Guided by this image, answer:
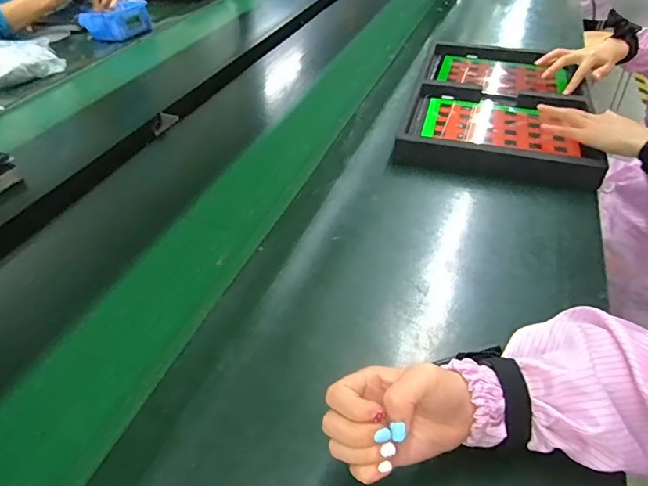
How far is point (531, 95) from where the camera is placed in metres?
0.78

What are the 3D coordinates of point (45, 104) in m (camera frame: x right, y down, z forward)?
(-0.560, -0.280, 0.939)

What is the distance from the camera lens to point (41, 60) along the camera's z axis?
94.0 centimetres

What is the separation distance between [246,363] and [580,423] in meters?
0.27

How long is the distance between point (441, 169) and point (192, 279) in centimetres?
38.5

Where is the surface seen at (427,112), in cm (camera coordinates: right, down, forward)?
(17.8, -22.3, 77.5)

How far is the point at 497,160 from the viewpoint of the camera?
0.65 m

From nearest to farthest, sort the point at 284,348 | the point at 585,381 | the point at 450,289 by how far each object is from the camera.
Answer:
1. the point at 585,381
2. the point at 284,348
3. the point at 450,289

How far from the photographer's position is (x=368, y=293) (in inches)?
19.75

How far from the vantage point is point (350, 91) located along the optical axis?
2.844 feet

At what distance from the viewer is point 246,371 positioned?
1.378 ft

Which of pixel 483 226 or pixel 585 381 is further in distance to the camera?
pixel 483 226

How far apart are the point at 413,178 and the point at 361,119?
17.1 cm

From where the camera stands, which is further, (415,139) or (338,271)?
(415,139)

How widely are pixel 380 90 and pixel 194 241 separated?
46.4 cm

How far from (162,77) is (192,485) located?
1.27 m

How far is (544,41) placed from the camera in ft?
3.48

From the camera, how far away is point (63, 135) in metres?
1.15

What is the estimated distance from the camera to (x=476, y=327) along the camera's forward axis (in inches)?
18.28

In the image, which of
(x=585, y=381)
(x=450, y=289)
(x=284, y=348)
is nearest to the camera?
(x=585, y=381)

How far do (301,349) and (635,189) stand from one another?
0.68m

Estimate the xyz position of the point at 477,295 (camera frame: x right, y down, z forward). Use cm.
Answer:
(16.8, 5.7, 49.8)

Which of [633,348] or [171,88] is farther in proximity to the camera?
[171,88]
